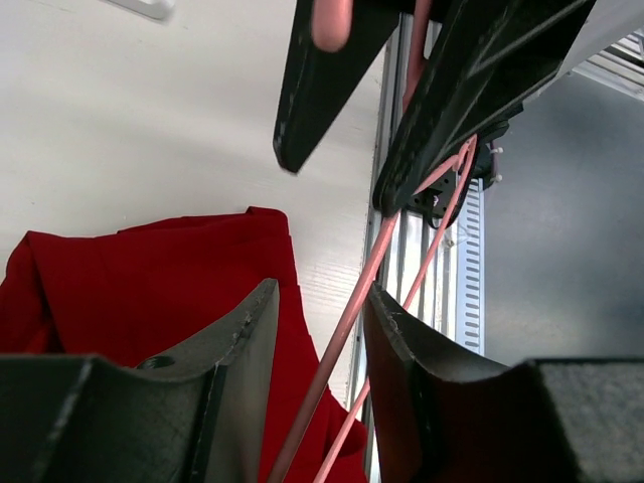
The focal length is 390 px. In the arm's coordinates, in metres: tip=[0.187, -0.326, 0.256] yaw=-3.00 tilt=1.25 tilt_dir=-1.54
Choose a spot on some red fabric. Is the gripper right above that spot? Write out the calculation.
Red fabric: pixel (122, 296)
Where the gripper would land: (247, 351)
Gap right in the image ≈ -0.113 m
Gap up in the image ≈ 0.042 m
Image right, in the arm's axes = (cos(yaw), sin(yaw)) = (cos(-3.00), sin(-3.00)) = (-0.990, -0.141)
Image up, in the arm's axes = (-sin(yaw), cos(yaw)) = (0.141, -0.990)
Move = gap right · image right + gap up · image up = -0.113 · (-0.990, -0.141) + 0.042 · (0.141, -0.990) = (0.118, -0.026) m
New position = tip + move = (0.187, -0.326) + (0.118, -0.026) = (0.305, -0.352) m
Distance to move = √(0.118² + (-0.026)²) = 0.121 m
Lined up (within 0.02 m)? 0.121 ≥ 0.02, so no
